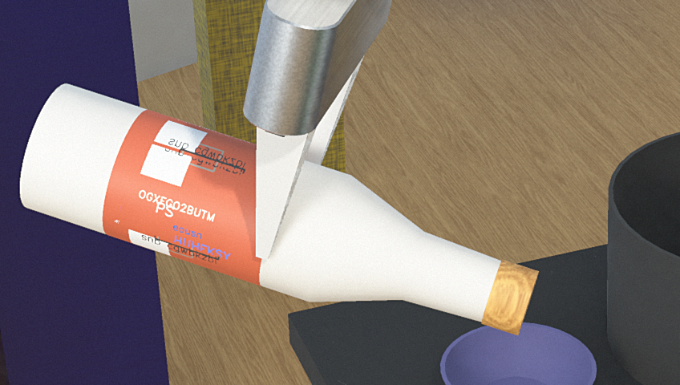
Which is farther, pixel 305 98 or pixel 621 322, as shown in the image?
pixel 621 322

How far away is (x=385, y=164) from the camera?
3426 mm

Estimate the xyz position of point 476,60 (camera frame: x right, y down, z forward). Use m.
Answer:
(0.283, -0.273, 3.784)

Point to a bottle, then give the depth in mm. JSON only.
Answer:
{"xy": [214, 213], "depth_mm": 798}

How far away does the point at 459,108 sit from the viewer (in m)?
3.61

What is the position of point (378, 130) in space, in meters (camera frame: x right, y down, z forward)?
(0.075, -0.121, 3.542)

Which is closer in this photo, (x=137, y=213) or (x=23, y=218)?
(x=137, y=213)

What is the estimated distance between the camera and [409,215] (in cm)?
326.7

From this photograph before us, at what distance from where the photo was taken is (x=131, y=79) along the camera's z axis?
216.2 cm

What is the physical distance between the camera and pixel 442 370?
121.9 centimetres

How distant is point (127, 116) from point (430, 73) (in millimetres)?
2946

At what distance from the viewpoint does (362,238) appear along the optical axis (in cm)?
79.6

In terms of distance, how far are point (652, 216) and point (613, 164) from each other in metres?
2.08

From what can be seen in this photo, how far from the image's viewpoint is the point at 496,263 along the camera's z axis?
2.640 ft

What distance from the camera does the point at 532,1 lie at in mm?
4022

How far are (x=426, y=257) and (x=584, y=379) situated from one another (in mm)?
449

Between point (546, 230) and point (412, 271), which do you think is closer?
point (412, 271)

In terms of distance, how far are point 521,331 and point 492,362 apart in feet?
0.10
